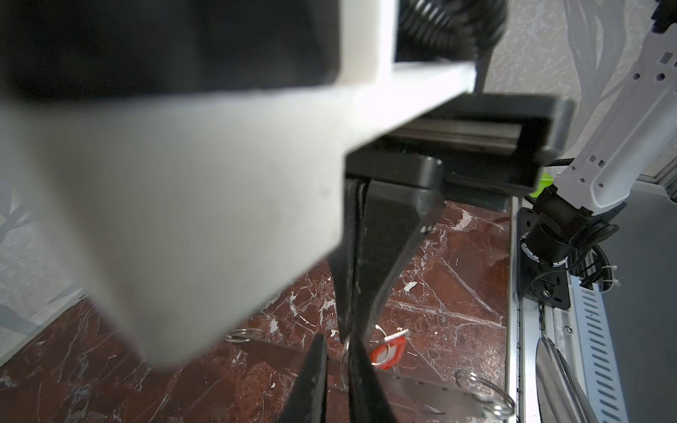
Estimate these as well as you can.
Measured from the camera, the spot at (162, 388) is 34.9 centimeters away.
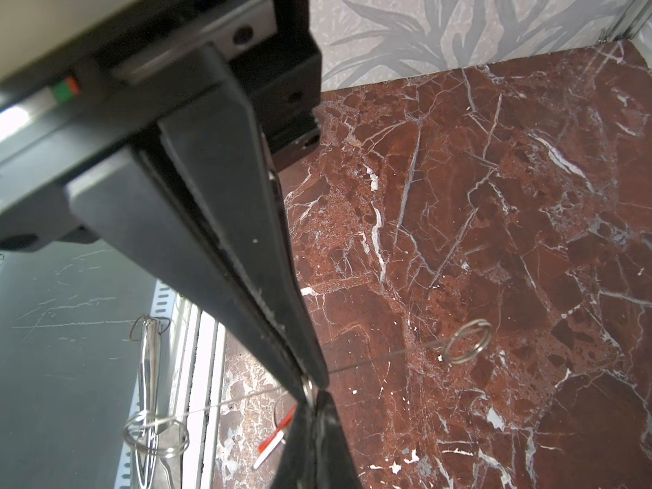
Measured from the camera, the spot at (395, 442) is 32.5 centimeters away.
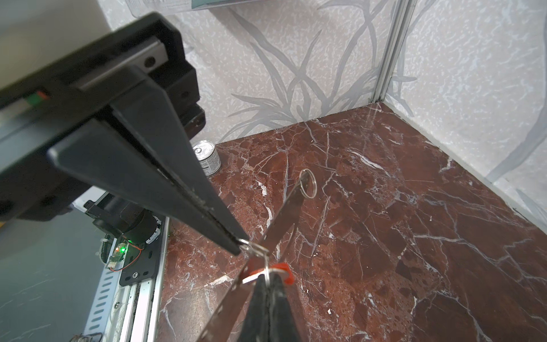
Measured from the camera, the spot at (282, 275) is 13.2 centimeters away.
